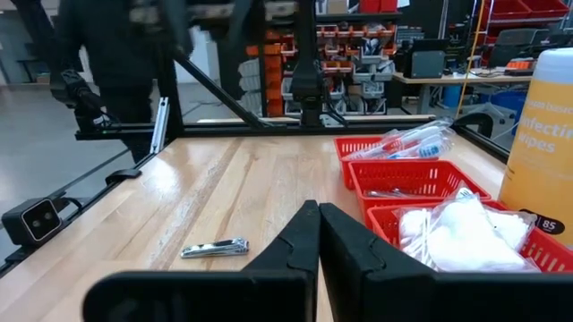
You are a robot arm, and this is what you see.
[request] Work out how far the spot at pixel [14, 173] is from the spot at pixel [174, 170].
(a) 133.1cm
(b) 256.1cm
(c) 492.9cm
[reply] b
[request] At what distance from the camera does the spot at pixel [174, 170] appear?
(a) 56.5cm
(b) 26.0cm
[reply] a
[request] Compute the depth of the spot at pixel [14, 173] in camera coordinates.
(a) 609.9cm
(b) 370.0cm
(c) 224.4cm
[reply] c
